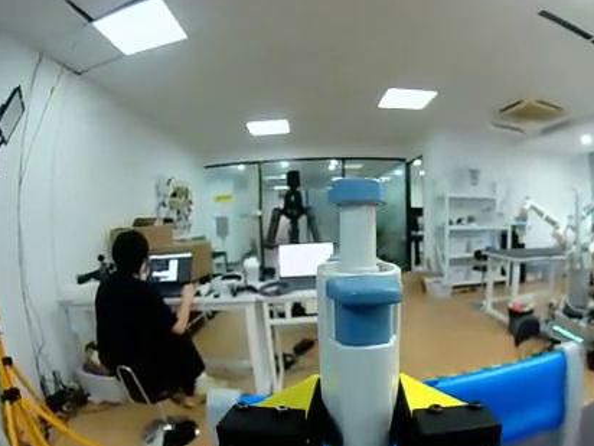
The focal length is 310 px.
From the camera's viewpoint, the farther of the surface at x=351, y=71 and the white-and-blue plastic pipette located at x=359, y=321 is the surface at x=351, y=71.
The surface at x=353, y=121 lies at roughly 14.9 feet from the camera.
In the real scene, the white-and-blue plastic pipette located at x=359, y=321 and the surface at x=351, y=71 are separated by 10.7 feet, point to point.
